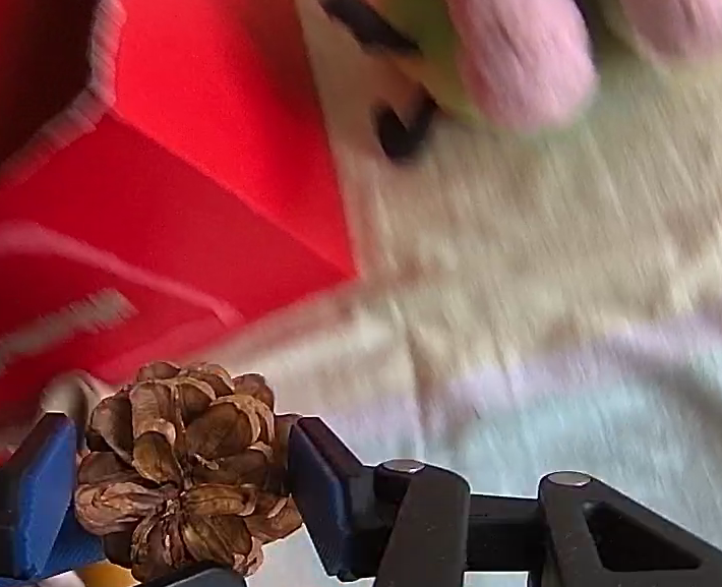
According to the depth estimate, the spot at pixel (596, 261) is 23.5 centimetres from the camera.
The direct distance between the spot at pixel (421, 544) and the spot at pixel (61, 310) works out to 21.3 centimetres.
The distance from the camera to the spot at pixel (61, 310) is 25.8 centimetres.
